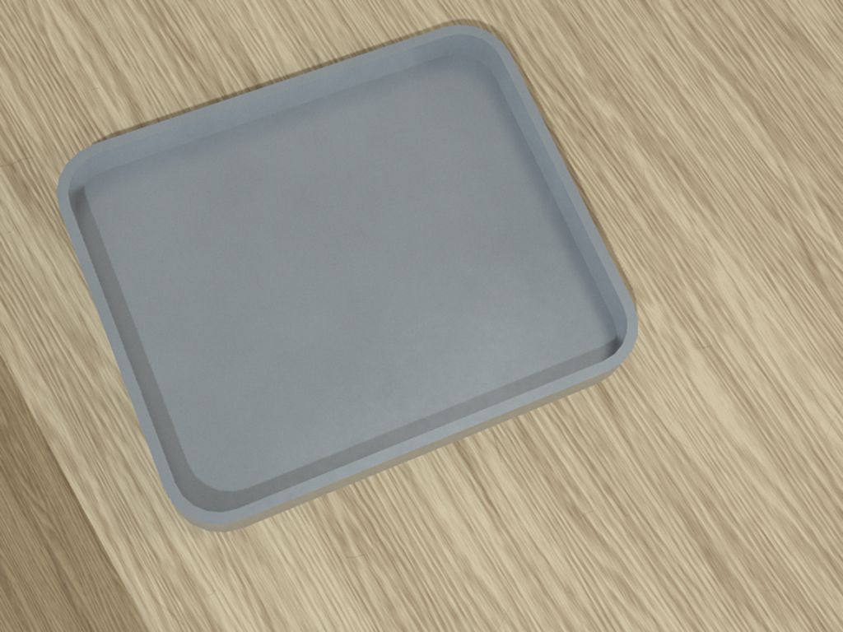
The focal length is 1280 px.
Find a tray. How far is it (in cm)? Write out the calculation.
Pixel: (342, 273)
Edges: (115, 357), (570, 175)
Size in pixels = √((570 - 115)² + (357 - 175)²) = 490 px
Physical size ≈ 24.1 cm
Distance from the camera = focal length × physical size / size in pixels = 1280 × 24.1 / 490 = 63.0 cm
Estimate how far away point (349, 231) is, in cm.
65.1
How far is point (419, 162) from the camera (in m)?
0.67
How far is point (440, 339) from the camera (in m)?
0.64
